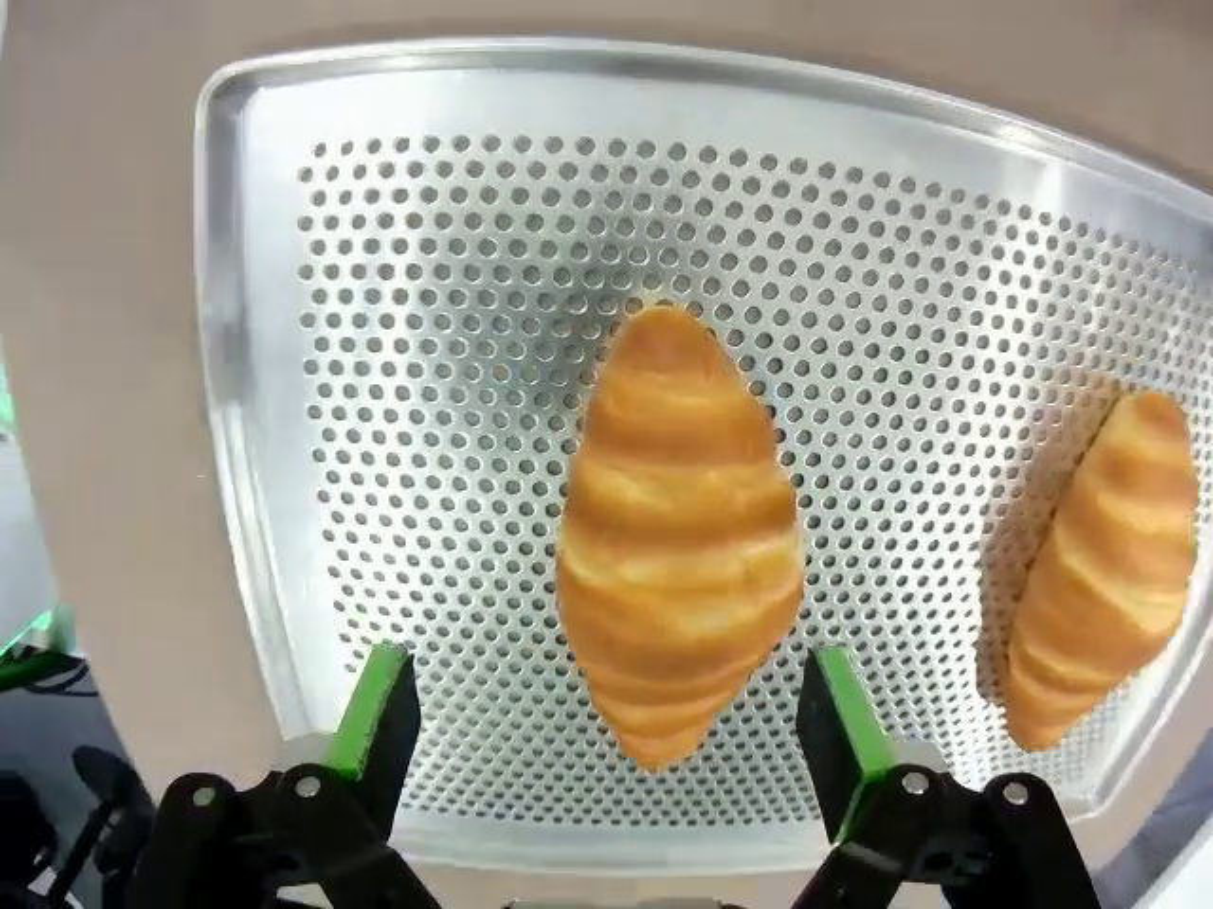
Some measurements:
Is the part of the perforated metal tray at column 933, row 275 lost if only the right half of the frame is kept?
No

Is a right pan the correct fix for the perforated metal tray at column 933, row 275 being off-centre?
Yes

